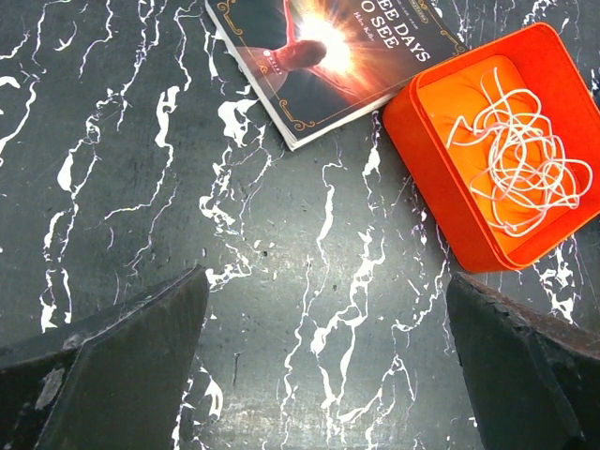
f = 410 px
Depth-wise, of the spot at [50, 347] and the spot at [390, 174], the nearer is the spot at [50, 347].
Between the spot at [506, 392] and the spot at [345, 200], the one more in the foreground is the spot at [506, 392].
In camera coordinates, the spot at [418, 258] has a depth of 359 millimetres.
